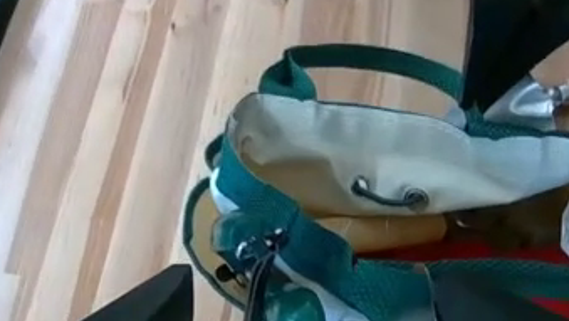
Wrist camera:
Measured in 3D, the distance from the surface at 346,205 to the pale wooden handle at pixel 400,234 is three centimetres.
The distance of the surface at 514,197 from the surface at 255,42 is about twenty-five centimetres.
Seen from the camera, the pale wooden handle at pixel 400,234 lies at a depth of twenty-four centimetres.
Of the surface at 202,286 and the surface at 133,22, the one nearer the lens is the surface at 202,286.
Of the pair the surface at 151,202 and the surface at 514,197, the one farther out is the surface at 151,202.
Looking at the surface at 255,42 and the surface at 346,205, the one further back is the surface at 255,42.
